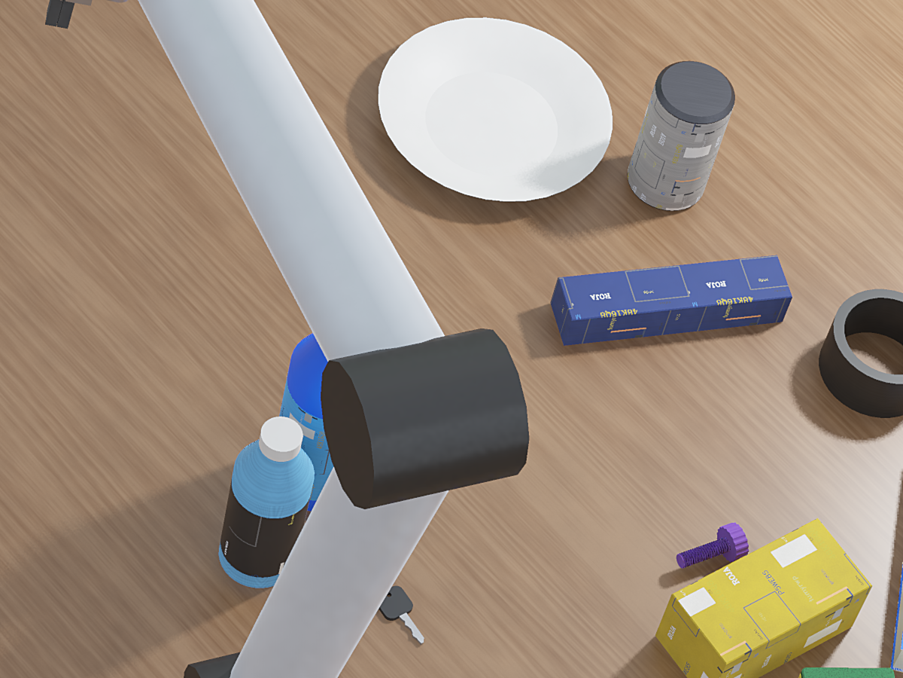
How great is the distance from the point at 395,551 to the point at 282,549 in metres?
0.581

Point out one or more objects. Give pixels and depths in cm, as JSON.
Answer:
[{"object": "bolt", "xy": [724, 545], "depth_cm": 247.5}, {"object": "can", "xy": [680, 135], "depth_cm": 260.4}]

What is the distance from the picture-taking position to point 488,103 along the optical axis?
2720mm

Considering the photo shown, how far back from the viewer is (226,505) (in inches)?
93.51

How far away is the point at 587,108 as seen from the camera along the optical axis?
8.915 feet

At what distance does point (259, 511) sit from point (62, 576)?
16.9 cm

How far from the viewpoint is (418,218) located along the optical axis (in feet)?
8.665

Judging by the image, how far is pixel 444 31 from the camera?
2.735 meters

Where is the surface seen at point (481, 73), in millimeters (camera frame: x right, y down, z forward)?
(26, -225, 2738)

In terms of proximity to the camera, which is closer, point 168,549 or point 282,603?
point 282,603

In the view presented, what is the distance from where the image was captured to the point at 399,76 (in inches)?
106.40

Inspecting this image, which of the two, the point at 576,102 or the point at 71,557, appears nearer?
the point at 71,557

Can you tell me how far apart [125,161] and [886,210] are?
64.0 cm

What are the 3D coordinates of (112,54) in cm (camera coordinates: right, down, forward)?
(-28.2, -23.7, 269.2)

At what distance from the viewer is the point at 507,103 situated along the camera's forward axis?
2.723 metres

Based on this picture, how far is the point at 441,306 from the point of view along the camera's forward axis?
2592 millimetres

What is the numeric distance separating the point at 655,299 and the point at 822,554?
27.2 cm

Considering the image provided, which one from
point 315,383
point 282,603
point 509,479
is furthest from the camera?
point 509,479
